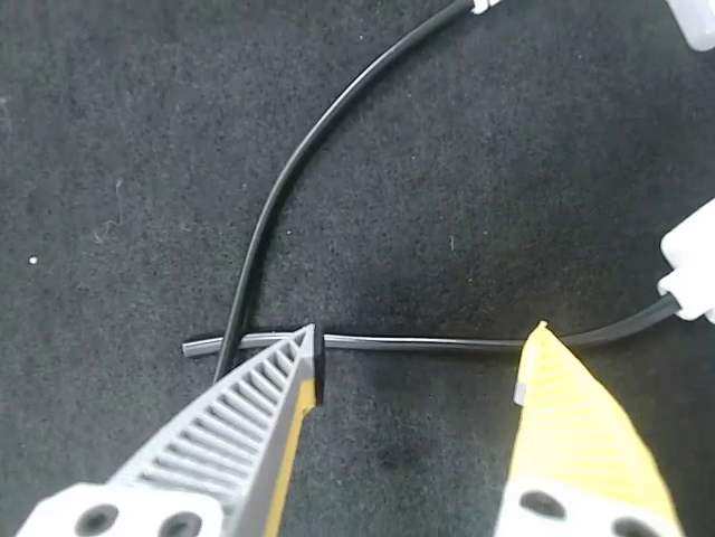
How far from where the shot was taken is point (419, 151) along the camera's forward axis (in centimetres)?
14.3

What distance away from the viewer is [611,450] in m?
0.082

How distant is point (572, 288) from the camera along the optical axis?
0.139 m

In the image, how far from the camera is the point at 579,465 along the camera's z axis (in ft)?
0.265

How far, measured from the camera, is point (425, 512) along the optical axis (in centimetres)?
14.5

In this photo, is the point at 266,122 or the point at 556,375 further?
the point at 266,122

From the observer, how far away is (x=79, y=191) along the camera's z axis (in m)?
0.155

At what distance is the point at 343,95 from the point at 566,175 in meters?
0.066

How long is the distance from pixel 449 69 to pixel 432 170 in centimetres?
2.8

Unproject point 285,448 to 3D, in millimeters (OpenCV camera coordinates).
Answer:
(-12, 36, 99)

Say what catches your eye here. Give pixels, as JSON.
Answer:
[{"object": "black cord", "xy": [425, 344]}]

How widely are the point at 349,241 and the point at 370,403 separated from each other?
47 millimetres

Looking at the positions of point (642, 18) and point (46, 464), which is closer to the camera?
point (642, 18)

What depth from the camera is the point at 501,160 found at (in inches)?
5.53

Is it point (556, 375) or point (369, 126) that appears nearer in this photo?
point (556, 375)

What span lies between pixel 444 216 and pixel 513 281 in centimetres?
2.6

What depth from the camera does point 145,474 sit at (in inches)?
3.26

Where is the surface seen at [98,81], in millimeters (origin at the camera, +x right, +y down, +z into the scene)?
(-75, -55, 154)
